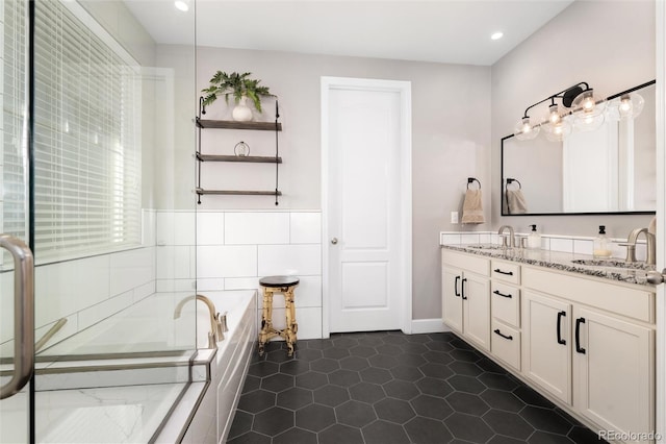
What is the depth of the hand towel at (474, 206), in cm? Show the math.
Opposite edges: (472, 188), (472, 223)
Actual size ≈ 33.2 cm
Size in the image = 223 - 188 = 35 px
Focal length ≈ 280 px
Distance = focal length × actual size / size in the image = 280 × 33.2 / 35 = 265.6 cm
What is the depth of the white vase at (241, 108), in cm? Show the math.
Opposite edges: (243, 95), (243, 121)
Actual size ≈ 22.1 cm
Size in the image = 121 - 95 = 26 px
Distance = focal length × actual size / size in the image = 280 × 22.1 / 26 = 238.0 cm
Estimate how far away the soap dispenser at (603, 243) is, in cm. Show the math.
Opposite edges: (602, 225), (602, 258)
Actual size ≈ 20.6 cm
Size in the image = 258 - 225 = 33 px
Distance = focal length × actual size / size in the image = 280 × 20.6 / 33 = 174.8 cm
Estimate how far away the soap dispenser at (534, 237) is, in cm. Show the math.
Opposite edges: (534, 223), (534, 248)
Actual size ≈ 19.9 cm
Size in the image = 248 - 223 = 25 px
Distance = focal length × actual size / size in the image = 280 × 19.9 / 25 = 222.9 cm
